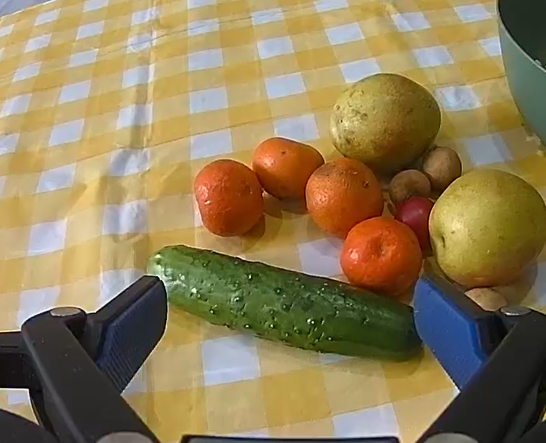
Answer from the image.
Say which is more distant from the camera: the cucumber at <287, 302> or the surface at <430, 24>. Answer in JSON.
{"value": "surface at <430, 24>"}
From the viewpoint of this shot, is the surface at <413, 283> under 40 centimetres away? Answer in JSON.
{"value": true}
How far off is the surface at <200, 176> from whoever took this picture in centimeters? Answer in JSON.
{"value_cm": 32.8}
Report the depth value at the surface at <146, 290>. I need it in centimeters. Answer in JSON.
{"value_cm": 13.0}
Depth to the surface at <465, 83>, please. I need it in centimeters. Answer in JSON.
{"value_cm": 40.1}
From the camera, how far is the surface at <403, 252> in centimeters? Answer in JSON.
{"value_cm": 28.1}
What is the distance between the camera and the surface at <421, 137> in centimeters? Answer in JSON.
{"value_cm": 32.5}
